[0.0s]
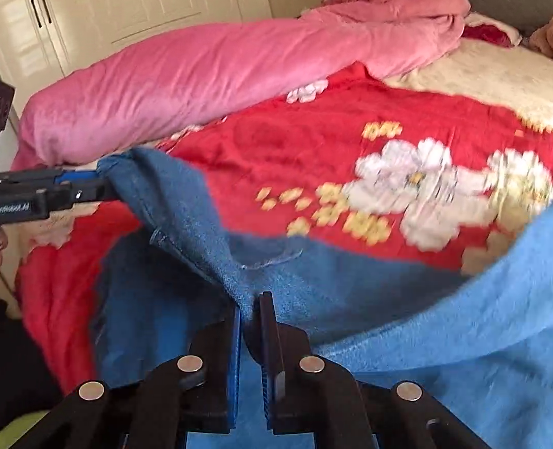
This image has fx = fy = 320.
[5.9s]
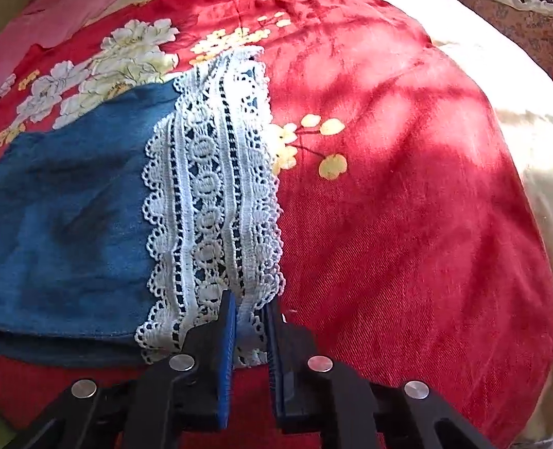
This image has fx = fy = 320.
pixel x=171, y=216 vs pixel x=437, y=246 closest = pixel x=437, y=246
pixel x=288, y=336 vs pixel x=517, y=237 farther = pixel x=517, y=237
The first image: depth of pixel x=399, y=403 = 6.3 cm
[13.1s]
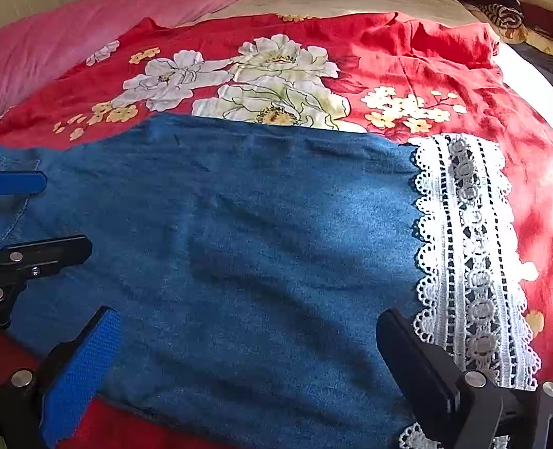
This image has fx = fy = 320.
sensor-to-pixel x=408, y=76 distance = 34.2 cm
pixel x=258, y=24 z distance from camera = 47.5 cm
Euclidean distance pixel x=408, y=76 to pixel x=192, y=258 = 34.0 cm
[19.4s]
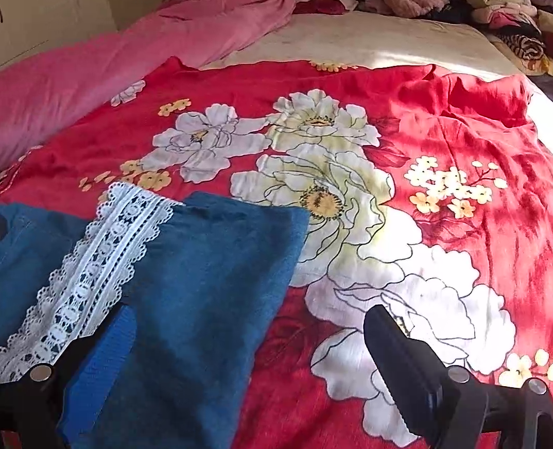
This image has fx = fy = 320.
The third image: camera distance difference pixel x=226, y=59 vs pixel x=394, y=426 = 27.3 cm
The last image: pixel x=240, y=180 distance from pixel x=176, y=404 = 20.9 cm
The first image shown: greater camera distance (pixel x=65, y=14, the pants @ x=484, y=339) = pixel x=65, y=14
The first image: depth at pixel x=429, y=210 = 27.4 cm
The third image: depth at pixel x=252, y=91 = 31.5 cm
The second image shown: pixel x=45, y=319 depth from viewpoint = 14.3 cm
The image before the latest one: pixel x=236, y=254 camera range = 17.4 cm
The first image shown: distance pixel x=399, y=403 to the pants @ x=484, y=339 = 14.0 cm
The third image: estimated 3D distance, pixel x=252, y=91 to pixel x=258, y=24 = 26.4 cm
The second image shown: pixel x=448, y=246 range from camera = 13.3 cm
